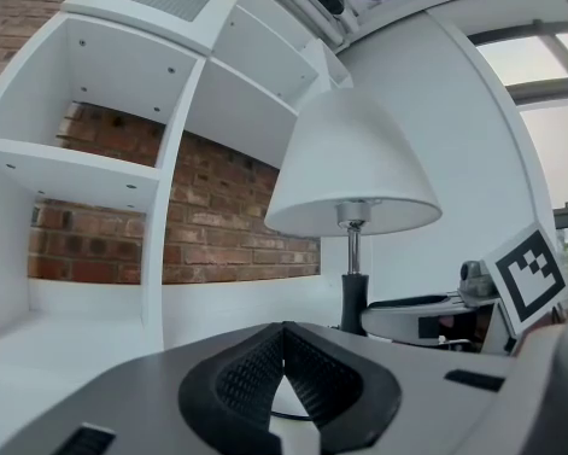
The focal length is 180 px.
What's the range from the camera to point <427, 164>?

0.774 m

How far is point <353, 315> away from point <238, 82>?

0.449 m

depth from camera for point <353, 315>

0.198 m

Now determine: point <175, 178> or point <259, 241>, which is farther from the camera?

point <259, 241>

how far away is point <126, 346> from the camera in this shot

0.270 m

